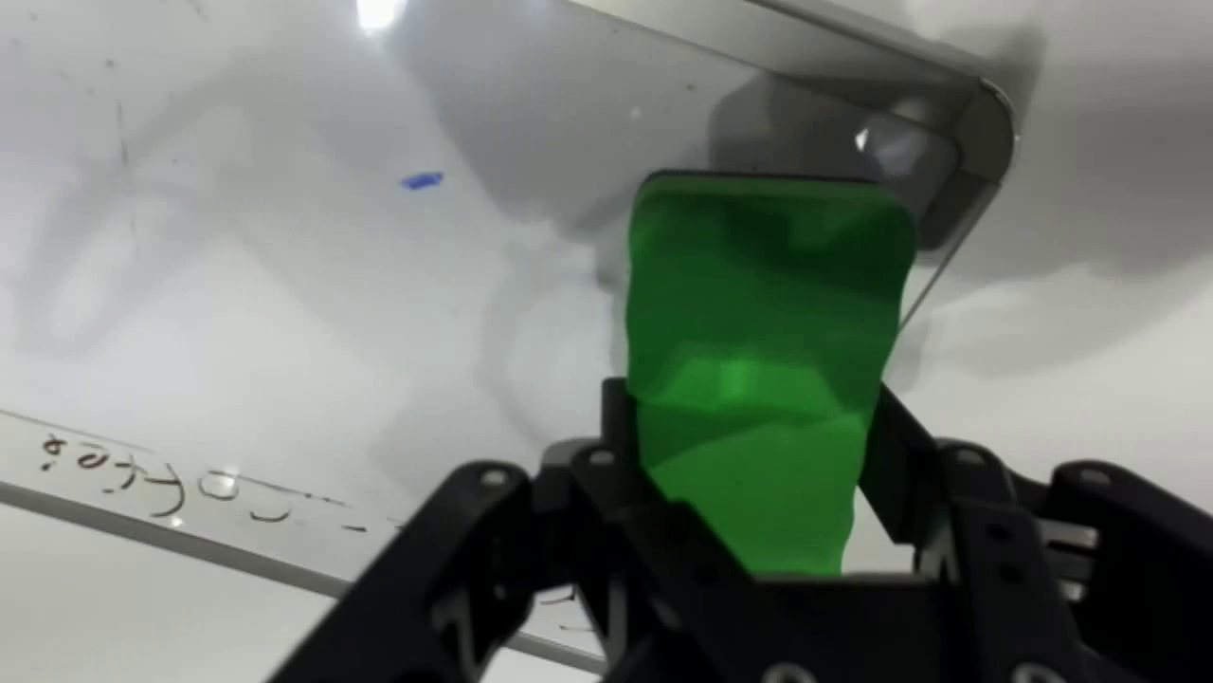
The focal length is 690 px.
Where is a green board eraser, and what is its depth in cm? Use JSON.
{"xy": [758, 304], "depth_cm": 14.2}
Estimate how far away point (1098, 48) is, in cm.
16.3
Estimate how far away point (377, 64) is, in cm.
18.1
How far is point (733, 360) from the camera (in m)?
0.146
